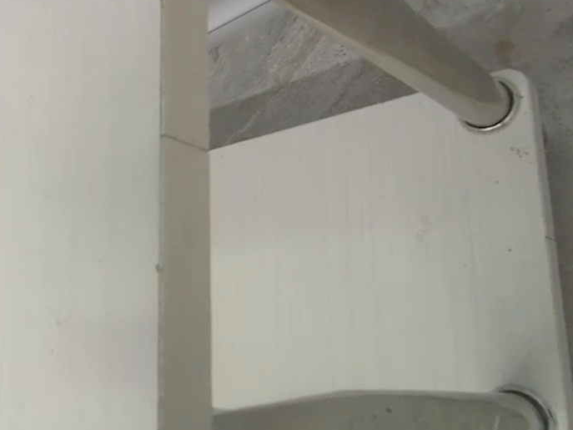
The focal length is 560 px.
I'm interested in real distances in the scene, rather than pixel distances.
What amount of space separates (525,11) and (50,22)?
0.37m

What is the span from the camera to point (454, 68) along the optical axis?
316 millimetres

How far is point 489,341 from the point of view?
1.181ft

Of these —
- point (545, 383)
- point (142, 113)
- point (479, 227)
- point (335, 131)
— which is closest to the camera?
point (142, 113)

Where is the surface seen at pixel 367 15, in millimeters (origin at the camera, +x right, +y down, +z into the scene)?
(29, -76, 248)

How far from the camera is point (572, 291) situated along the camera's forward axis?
1.335ft

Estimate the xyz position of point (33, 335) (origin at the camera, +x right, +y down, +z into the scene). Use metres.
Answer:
(-0.066, 0.030, 0.137)

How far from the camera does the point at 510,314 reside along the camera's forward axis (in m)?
0.36

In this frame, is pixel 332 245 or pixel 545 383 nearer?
pixel 545 383

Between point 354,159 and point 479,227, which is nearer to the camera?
point 479,227

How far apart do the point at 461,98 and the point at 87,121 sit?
0.24 metres

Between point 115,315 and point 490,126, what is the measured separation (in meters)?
0.30

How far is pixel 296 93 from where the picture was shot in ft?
1.76

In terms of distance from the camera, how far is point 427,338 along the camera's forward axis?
377 mm

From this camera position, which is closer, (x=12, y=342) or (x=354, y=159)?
(x=12, y=342)

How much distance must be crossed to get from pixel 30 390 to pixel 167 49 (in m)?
0.09

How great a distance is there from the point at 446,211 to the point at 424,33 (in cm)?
12.3

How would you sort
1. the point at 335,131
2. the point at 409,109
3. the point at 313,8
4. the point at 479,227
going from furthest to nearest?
the point at 335,131
the point at 409,109
the point at 479,227
the point at 313,8

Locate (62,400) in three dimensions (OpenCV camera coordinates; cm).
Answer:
(-5.3, 4.2, 12.6)

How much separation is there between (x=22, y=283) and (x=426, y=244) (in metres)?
0.28

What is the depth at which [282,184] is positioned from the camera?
17.67 inches

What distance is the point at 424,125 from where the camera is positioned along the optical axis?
39.6 centimetres

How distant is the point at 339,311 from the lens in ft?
1.34
